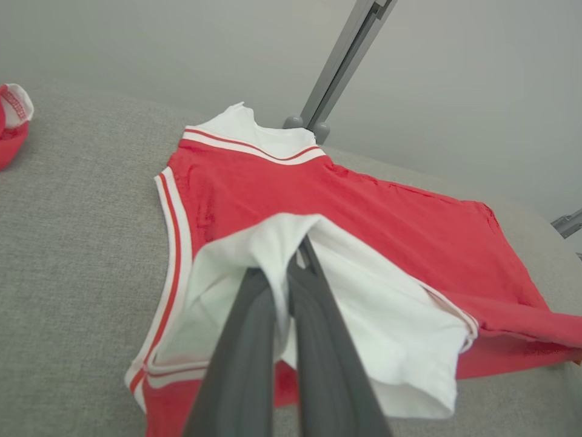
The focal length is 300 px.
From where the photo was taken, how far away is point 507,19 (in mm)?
517

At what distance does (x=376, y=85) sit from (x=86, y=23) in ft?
1.78

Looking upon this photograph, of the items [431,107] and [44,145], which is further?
[431,107]

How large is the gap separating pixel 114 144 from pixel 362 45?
0.49 metres

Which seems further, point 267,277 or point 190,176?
point 190,176

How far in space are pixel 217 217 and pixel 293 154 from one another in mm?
129

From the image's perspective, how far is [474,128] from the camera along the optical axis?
710mm

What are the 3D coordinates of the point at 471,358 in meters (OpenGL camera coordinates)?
(0.148, -0.115, -0.241)

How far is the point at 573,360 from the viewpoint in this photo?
27.2 cm

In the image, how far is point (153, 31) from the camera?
0.49 m

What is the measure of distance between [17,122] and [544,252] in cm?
61.8

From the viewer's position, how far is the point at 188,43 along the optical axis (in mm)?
514

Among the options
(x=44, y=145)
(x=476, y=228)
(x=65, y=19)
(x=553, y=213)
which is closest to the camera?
(x=44, y=145)

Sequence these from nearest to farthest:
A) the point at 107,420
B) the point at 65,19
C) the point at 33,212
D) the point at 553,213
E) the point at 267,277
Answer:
the point at 267,277, the point at 107,420, the point at 33,212, the point at 65,19, the point at 553,213

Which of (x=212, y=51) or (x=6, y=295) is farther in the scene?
(x=212, y=51)

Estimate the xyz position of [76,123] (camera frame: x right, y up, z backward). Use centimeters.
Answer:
(-18.8, 8.3, -25.2)

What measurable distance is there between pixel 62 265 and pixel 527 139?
967 mm

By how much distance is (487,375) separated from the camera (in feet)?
0.79

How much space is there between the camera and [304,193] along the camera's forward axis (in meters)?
0.29

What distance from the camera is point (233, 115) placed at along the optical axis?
333 mm

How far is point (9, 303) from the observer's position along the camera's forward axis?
0.15 m

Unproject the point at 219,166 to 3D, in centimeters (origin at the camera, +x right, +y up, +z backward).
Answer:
(-6.5, 4.7, -27.0)

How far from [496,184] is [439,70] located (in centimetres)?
46.6
